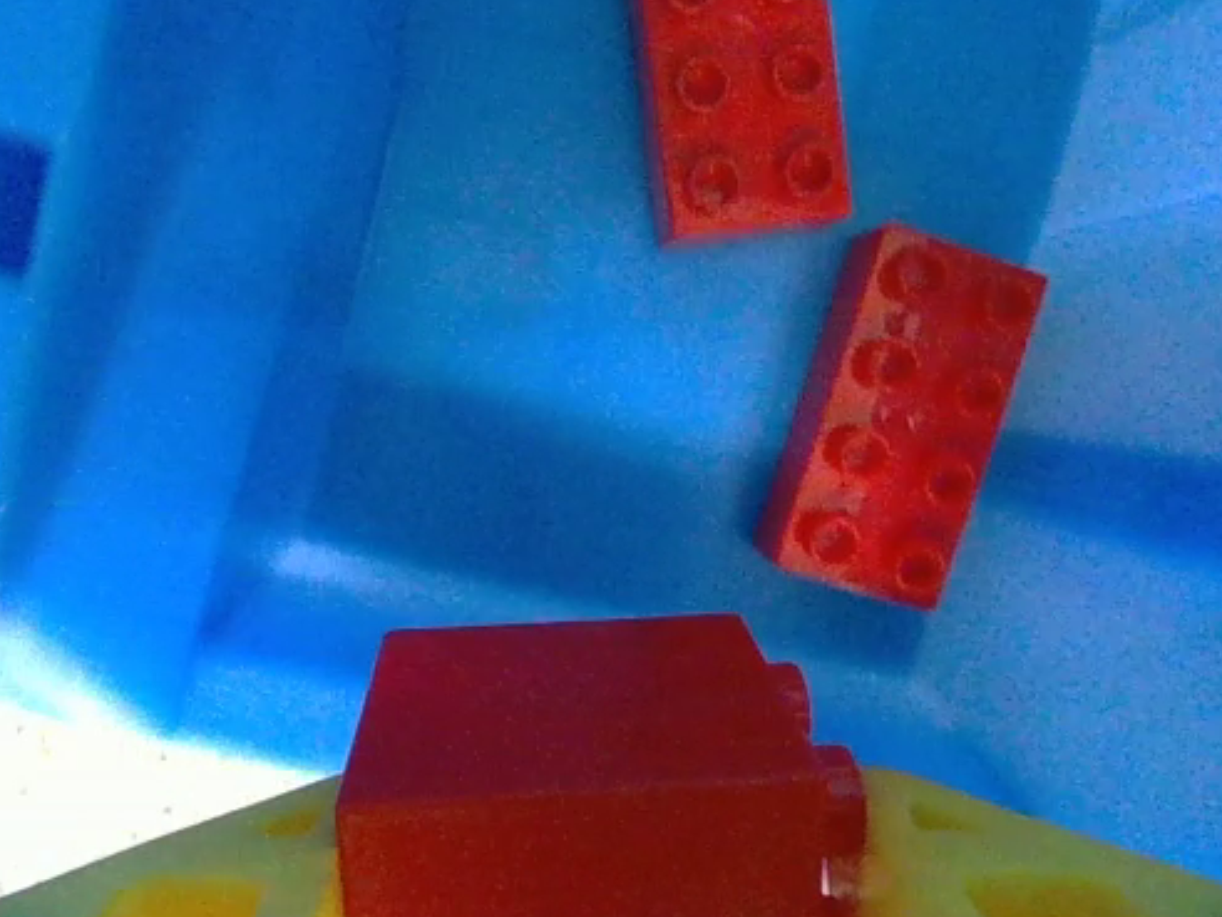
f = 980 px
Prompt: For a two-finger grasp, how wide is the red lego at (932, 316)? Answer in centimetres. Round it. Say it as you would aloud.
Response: Three centimetres

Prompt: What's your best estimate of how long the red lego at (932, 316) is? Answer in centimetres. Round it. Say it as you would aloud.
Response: Six centimetres

